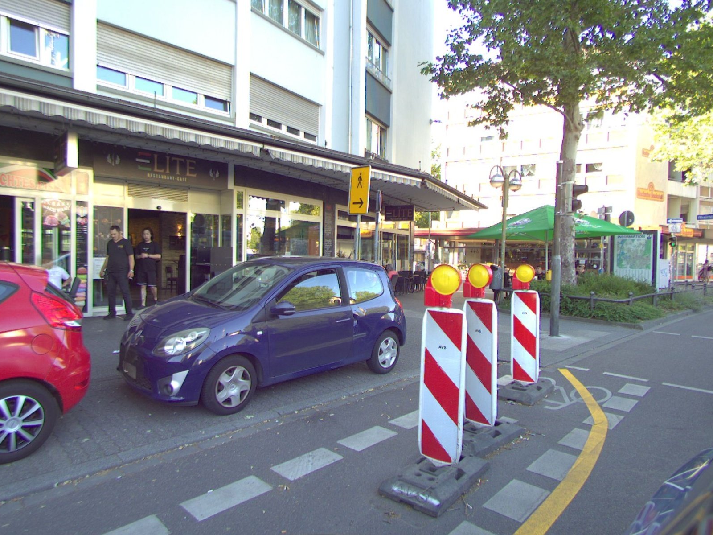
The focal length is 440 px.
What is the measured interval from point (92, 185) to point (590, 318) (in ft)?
38.6

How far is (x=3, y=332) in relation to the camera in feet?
9.81

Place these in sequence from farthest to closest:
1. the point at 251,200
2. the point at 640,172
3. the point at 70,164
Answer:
the point at 640,172 → the point at 251,200 → the point at 70,164

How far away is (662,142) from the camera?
93.2ft

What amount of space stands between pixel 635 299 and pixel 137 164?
39.1 feet

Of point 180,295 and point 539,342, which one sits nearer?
point 180,295

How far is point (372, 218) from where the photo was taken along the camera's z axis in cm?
1791

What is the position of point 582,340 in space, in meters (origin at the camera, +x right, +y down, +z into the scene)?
(4.12, 1.29, 8.48)

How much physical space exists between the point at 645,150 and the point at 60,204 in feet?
111

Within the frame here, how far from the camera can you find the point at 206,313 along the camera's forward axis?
168 inches

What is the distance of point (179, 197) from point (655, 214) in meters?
32.4

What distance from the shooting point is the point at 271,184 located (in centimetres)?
1160

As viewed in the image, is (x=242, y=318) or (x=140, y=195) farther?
(x=140, y=195)

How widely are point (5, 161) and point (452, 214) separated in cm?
3297

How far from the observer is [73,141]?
6.91 m

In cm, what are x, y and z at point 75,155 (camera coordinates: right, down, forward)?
(-540, -207, 809)

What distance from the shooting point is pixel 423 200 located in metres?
18.9

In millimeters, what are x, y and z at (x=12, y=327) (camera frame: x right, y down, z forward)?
(-2496, 423, 3030)

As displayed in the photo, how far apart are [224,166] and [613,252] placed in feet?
45.8

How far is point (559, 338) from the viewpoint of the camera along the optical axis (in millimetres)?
8572

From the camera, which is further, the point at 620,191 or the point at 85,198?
the point at 620,191

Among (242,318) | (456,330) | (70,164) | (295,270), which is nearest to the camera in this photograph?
(242,318)

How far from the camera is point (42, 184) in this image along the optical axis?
774 centimetres
